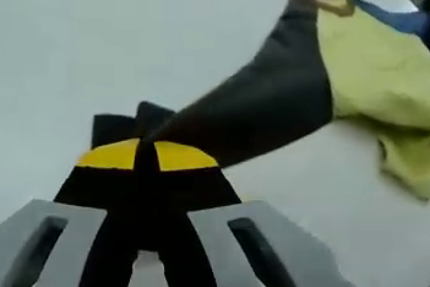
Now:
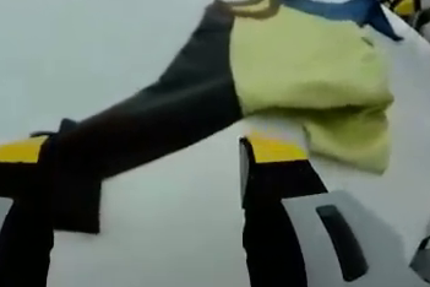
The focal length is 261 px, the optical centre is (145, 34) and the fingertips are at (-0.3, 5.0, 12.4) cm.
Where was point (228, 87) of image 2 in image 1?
[323, 84]
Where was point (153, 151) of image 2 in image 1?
[253, 148]
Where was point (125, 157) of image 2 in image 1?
[224, 154]
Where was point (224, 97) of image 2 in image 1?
[319, 94]
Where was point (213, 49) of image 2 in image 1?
[303, 39]
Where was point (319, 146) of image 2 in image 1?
[391, 165]
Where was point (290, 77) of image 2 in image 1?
[379, 86]
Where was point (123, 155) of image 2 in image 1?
[222, 151]
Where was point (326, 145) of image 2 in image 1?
[397, 165]
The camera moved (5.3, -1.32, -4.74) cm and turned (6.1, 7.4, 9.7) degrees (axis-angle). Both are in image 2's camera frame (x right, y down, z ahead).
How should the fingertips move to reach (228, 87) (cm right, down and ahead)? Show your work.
In image 1: (323, 84)
Lens distortion: too large to triangulate
Depth by eye ≈ 24.5 cm
Right of the camera ≈ 8.2 cm
Down from the camera ≈ 5.3 cm
From the fingertips = (right, down, depth) - fingertips = (8.2, 5.3, 24.5) - (-0.3, 5.0, 12.4) = (8.5, 0.3, 12.1) cm
Between the fingers? no
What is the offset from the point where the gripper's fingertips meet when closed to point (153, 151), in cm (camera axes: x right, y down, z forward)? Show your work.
In image 1: (253, 148)
Lens distortion: too large to triangulate
Depth by eye ≈ 19.6 cm
Right of the camera ≈ 0.7 cm
Down from the camera ≈ 9.5 cm
From the fingertips = (right, down, depth) - fingertips = (0.7, 9.5, 19.6) - (-0.3, 5.0, 12.4) = (1.0, 4.5, 7.2) cm
Between the fingers? no
